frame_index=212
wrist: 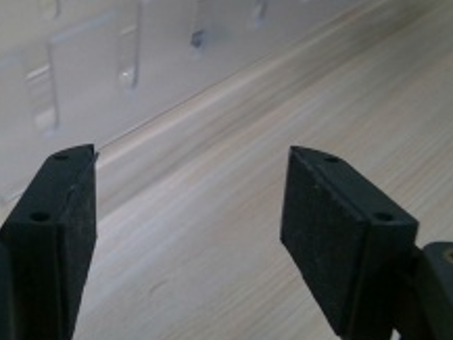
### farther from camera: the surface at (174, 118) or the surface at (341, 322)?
the surface at (174, 118)

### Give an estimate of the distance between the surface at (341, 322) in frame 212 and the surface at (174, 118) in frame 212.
Straight line: 15.4 cm.

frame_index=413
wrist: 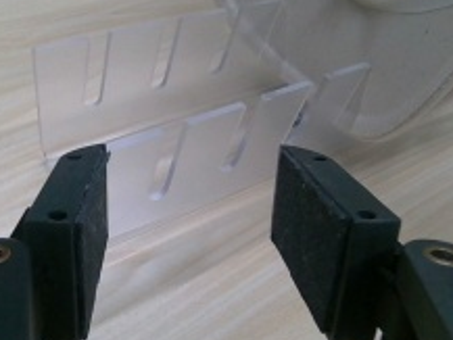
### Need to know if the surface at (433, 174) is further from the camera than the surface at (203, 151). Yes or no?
Yes

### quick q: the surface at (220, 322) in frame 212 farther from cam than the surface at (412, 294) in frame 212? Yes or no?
Yes

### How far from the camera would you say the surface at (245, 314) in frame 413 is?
Roughly 19.9 cm from the viewpoint.

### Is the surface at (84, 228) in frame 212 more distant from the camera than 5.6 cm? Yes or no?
Yes

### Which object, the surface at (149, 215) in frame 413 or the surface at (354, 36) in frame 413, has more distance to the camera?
It would be the surface at (354, 36) in frame 413.

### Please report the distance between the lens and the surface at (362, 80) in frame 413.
I'd say 23.1 cm.

